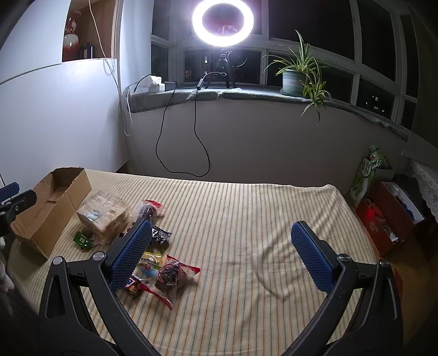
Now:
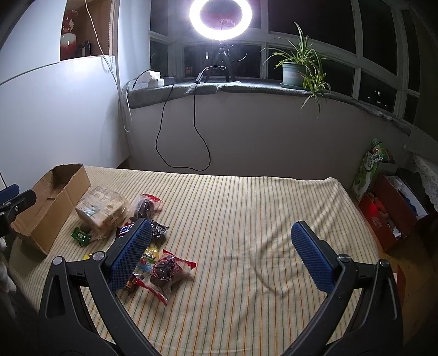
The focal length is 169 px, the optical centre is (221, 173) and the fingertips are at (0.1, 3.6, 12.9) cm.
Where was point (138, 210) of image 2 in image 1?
[141, 216]
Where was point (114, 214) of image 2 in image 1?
[117, 220]
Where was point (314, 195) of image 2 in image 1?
[313, 201]
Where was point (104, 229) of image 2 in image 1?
[107, 234]
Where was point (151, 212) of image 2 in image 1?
[154, 218]
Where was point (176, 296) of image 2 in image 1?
[181, 300]
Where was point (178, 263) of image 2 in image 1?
[182, 268]
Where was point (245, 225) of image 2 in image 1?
[246, 231]
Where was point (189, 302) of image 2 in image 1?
[194, 306]
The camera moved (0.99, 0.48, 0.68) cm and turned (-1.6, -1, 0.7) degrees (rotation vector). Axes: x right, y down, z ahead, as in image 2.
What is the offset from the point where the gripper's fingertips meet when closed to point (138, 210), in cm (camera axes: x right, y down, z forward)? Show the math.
In image 1: (141, 216)
Lens distortion: too large to triangulate
Depth by eye ≈ 26.5 cm
Right of the camera ≈ -14.6 cm
Down from the camera ≈ 6.5 cm
From the fingertips = (right, down, depth) - fingertips = (-14.6, 6.5, 26.5) - (0.1, 3.6, 12.9) = (-14.7, 2.9, 13.6) cm
Between the fingers? no
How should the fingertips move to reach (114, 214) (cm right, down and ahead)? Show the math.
In image 1: (117, 220)
Lens distortion: too large to triangulate
Depth by eye ≈ 24.6 cm
Right of the camera ≈ -18.7 cm
Down from the camera ≈ 7.3 cm
From the fingertips = (right, down, depth) - fingertips = (-18.7, 7.3, 24.6) - (0.1, 3.6, 12.9) = (-18.8, 3.7, 11.7) cm
Between the fingers? no
